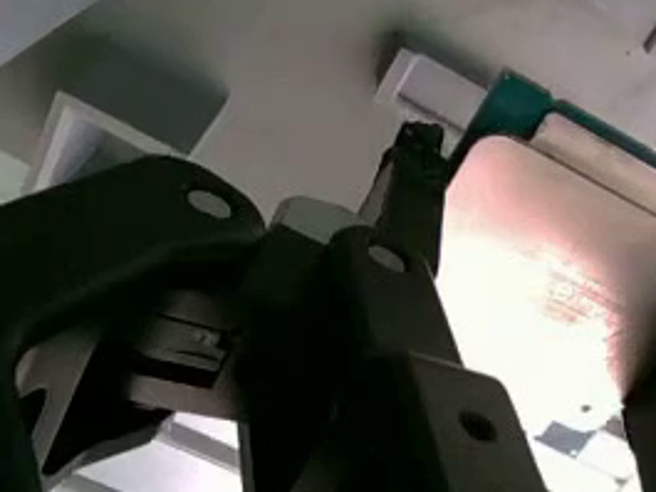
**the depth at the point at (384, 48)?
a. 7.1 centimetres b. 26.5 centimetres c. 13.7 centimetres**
b

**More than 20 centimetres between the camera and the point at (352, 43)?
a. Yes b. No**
a

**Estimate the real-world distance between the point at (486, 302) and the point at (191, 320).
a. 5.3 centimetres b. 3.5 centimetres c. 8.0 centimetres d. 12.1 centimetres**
a

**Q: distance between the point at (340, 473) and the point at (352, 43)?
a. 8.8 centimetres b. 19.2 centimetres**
b

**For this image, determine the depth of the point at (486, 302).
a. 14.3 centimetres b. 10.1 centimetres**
a

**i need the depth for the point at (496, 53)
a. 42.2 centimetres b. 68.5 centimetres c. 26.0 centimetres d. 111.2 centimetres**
c

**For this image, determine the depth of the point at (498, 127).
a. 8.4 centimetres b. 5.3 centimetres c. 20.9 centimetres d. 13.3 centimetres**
d

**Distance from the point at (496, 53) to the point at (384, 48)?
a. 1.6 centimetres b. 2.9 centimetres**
b

